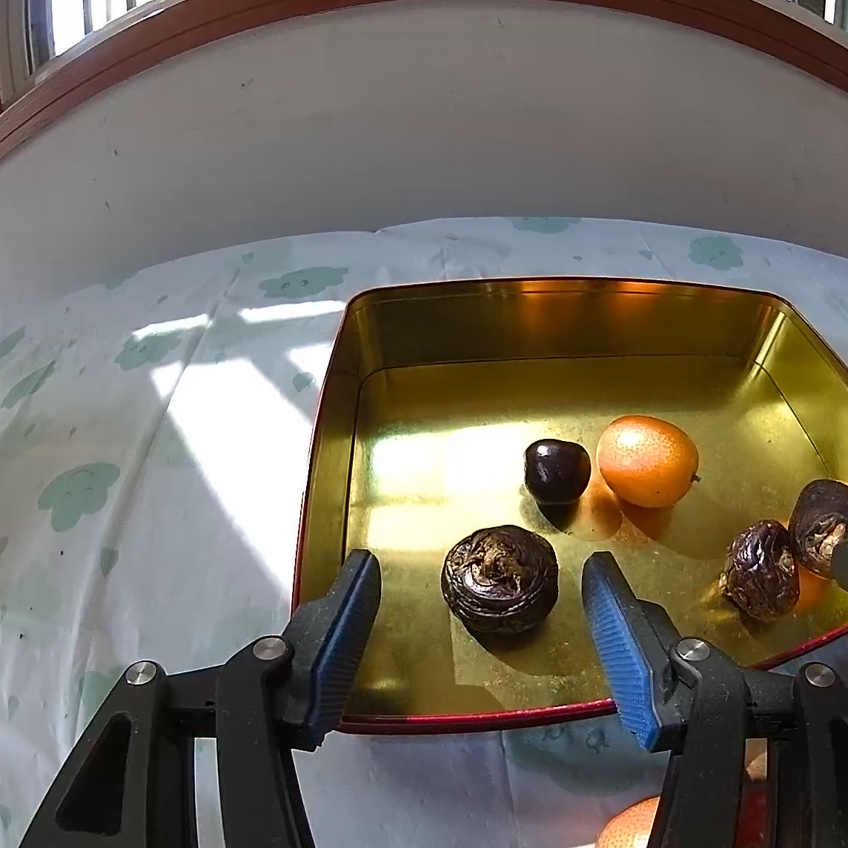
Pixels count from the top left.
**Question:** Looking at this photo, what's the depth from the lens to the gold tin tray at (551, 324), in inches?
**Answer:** Approximately 9 in.

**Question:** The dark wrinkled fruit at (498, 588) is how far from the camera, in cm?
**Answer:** The depth is 13 cm.

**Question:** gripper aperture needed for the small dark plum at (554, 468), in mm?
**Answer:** About 26 mm.

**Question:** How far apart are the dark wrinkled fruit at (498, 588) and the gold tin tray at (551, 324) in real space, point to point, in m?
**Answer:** About 0.14 m, straight-line.

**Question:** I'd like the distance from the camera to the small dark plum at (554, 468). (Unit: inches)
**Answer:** 7 in.

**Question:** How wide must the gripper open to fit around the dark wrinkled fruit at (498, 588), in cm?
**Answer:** 4 cm wide.

